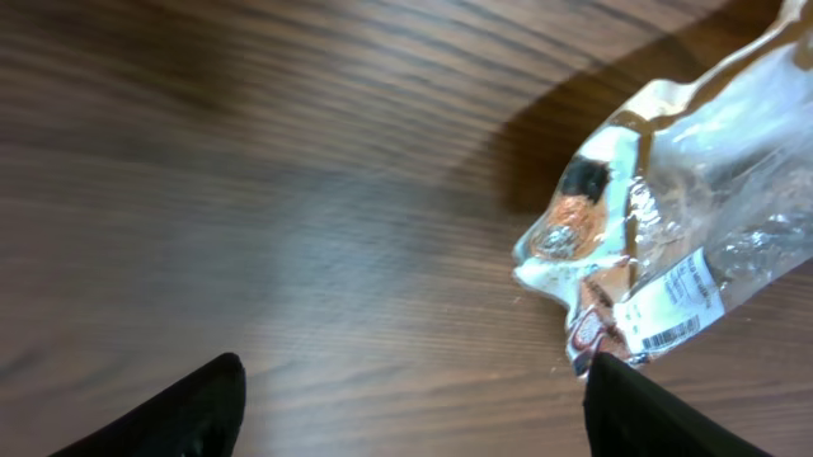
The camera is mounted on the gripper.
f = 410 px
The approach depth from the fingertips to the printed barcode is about 6.2 cm.
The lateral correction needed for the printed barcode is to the right.
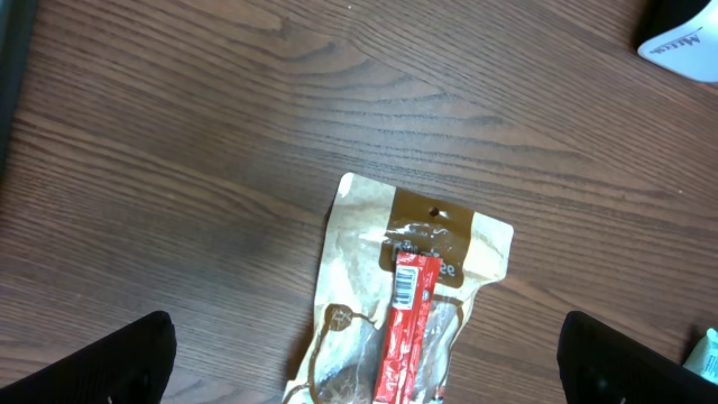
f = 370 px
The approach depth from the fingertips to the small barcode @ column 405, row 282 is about 14.1 cm.
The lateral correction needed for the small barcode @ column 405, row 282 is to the right.
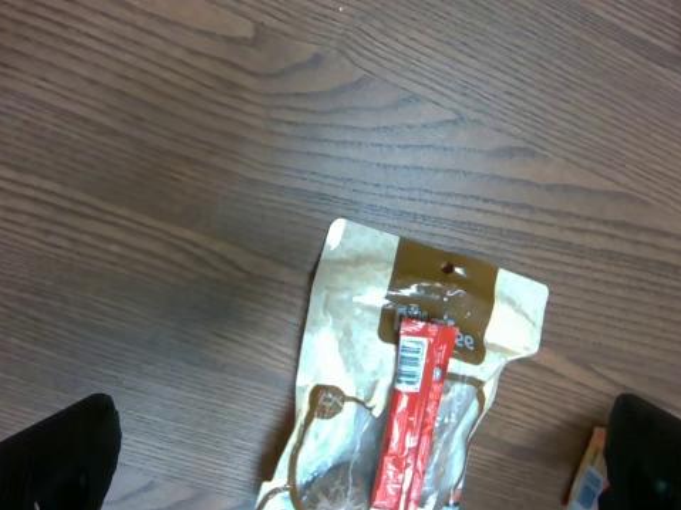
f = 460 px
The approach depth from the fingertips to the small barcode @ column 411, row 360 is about 14.1 cm.
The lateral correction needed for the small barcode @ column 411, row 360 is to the right.
